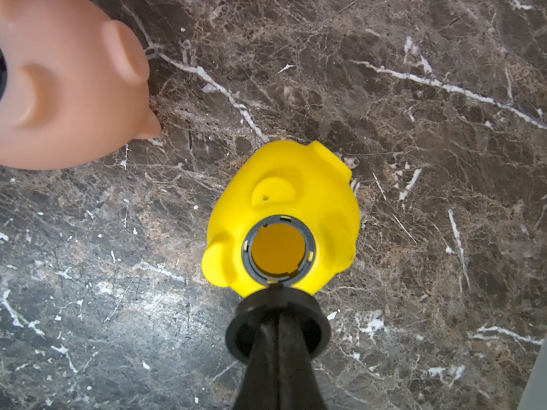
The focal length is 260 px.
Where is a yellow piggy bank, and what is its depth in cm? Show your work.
Location: (283, 230)
Edges: (210, 218), (359, 218)
Size in the image = 359 − 210 = 149 px
Physical size ≈ 10.0 cm
Depth = focal length × physical size / size in the image = 260 × 10.0 / 149 = 17.4 cm
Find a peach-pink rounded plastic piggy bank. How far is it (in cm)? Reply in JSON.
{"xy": [30, 71], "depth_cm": 13.0}
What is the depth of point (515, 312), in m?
0.298
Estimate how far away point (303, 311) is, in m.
0.088
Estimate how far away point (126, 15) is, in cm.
23.5
